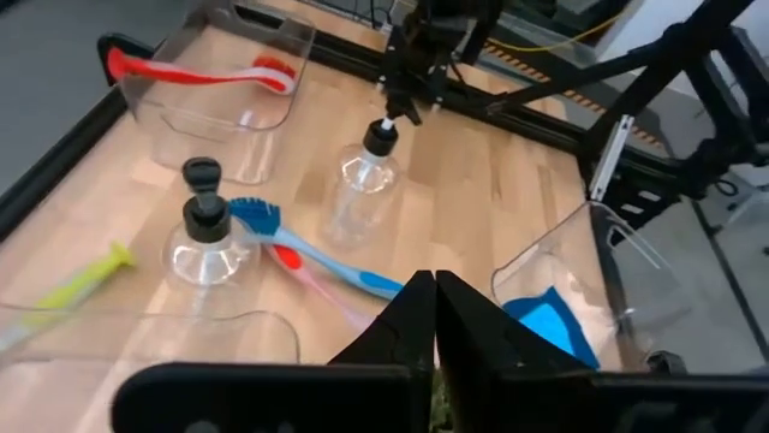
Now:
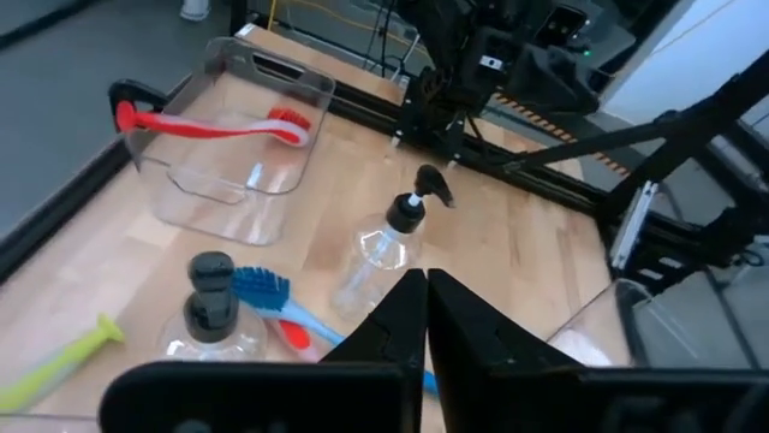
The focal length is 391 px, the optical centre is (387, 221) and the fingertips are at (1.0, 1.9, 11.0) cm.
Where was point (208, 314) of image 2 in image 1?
[204, 212]
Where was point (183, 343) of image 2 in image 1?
[185, 247]
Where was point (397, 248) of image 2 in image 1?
[376, 172]
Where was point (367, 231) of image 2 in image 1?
[347, 159]
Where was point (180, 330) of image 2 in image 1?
[182, 237]
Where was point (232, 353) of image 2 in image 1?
[230, 257]
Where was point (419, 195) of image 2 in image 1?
[391, 118]
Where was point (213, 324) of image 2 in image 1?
[209, 220]
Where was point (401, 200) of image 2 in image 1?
[376, 126]
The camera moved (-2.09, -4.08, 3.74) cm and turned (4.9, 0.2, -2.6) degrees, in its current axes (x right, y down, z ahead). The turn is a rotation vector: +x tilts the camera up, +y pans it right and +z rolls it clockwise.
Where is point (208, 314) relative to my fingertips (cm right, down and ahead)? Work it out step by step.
In image 1: (204, 212)
Lens distortion: small
Without the rotation = (204, 212) rotated by (-4.9, -0.2, 2.6) degrees = (202, 237)
Parallax in y = 237 - 314 = -77 px
Pixels from centre = 237 - 221 = 16 px
Depth = (focal length * move down - pixels from centre * move ahead) / parallax = (391 * (-4.08) - 16 * 3.74) / (-77) = (-1595.28 - 59.84) / (-77) = -1655.12 / (-77) = 21.5 cm
Right of the camera = (x - centre x) * depth / focal length = (208 - 387) * 21.5 / 391 = -9.8 cm
Down from the camera = (y - centre y) * depth / focal length = (314 - 221) * 21.5 / 391 = 5.1 cm
From the fingertips = (right, down, depth) - fingertips = (-9.8, 5.1, 21.5) - (1.0, 1.9, 11.0) = (-10.8, 3.2, 10.5) cm
Between the fingers? no
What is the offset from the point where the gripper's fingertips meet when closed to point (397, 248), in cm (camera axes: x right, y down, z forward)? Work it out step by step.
In image 1: (376, 172)
Lens distortion: small
Without the rotation = (376, 172) rotated by (-4.9, -0.2, 2.6) degrees = (376, 205)
Parallax in y = 205 - 248 = -43 px
Pixels from centre = 205 - 221 = -16 px
Depth = (focal length * move down - pixels from centre * move ahead) / parallax = (391 * (-4.08) - (-16) * 3.74) / (-43) = (-1595.28 - (-59.84)) / (-43) = -1535.44 / (-43) = 35.7 cm
Right of the camera = (x - centre x) * depth / focal length = (397 - 387) * 35.7 / 391 = 0.9 cm
Down from the camera = (y - centre y) * depth / focal length = (248 - 221) * 35.7 / 391 = 2.5 cm
From the fingertips = (right, down, depth) - fingertips = (0.9, 2.5, 35.7) - (1.0, 1.9, 11.0) = (-0.1, 0.6, 24.7) cm
Between the fingers? no
